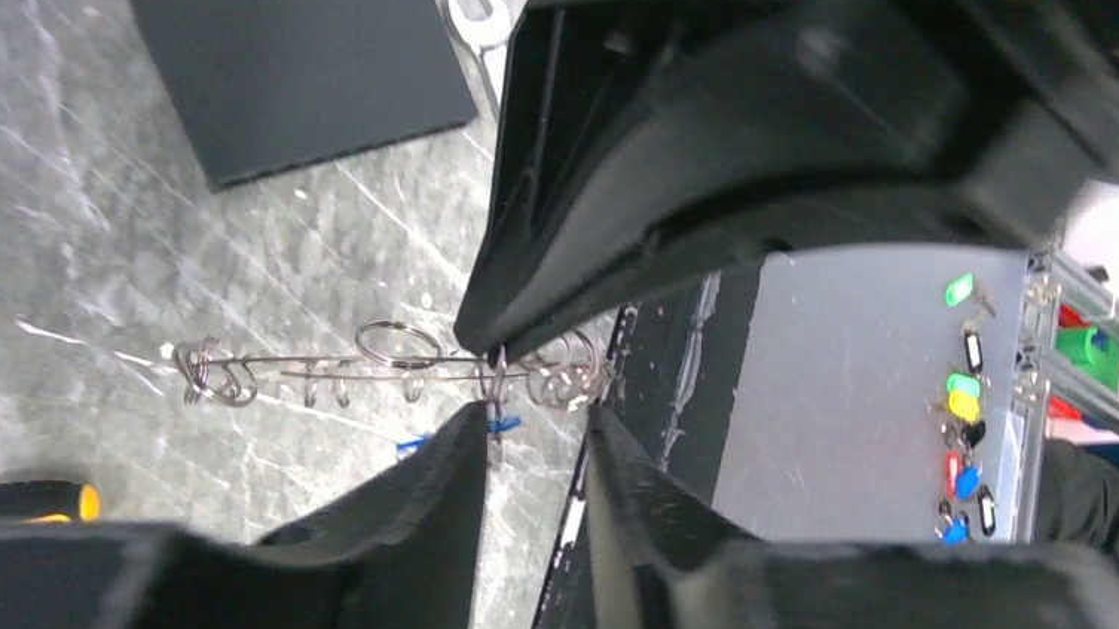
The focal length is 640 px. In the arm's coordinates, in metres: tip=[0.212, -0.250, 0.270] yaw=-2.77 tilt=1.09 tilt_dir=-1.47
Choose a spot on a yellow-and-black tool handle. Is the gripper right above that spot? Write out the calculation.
Yellow-and-black tool handle: pixel (39, 501)
Going straight down, the gripper lands at: (355, 423)
Gap right in the picture: about -0.139 m
Gap up in the picture: about -0.038 m
Picture right, in the arm's axes = (cos(yaw), sin(yaw)) = (cos(-2.77), sin(-2.77)) = (-0.932, -0.363)
Picture up, in the arm's axes = (-sin(yaw), cos(yaw)) = (0.363, -0.932)
Move = gap right * picture right + gap up * picture up = -0.139 * (-0.932, -0.363) + (-0.038) * (0.363, -0.932) = (0.116, 0.086) m
Target = tip + move = (0.212, -0.250) + (0.116, 0.086) = (0.328, -0.164) m
Length of the move = sqrt(0.116^2 + 0.086^2) = 0.144 m
Lined up (within 0.02 m)? 0.144 >= 0.02, so no
